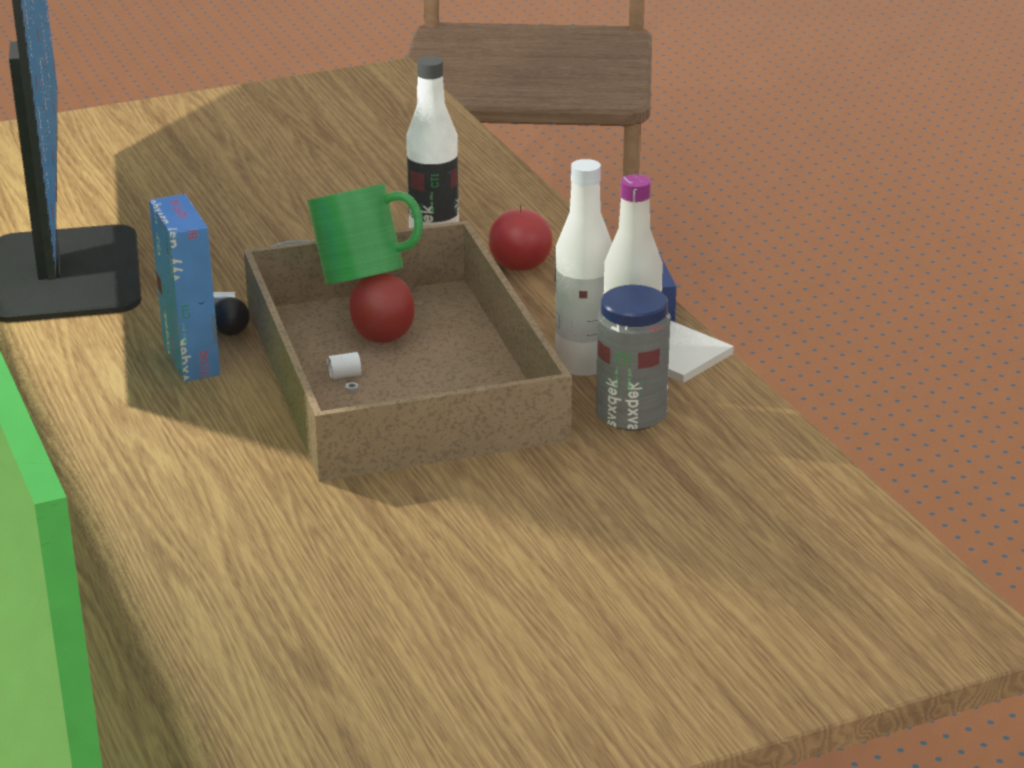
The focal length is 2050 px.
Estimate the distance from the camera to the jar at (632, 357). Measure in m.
2.04m
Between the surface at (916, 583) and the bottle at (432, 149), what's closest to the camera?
the surface at (916, 583)
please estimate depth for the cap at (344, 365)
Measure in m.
2.17m
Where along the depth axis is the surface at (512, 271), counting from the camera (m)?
2.41m
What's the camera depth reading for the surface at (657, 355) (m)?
2.05m
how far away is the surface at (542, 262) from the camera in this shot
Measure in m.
2.40m
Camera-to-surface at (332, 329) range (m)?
2.28m
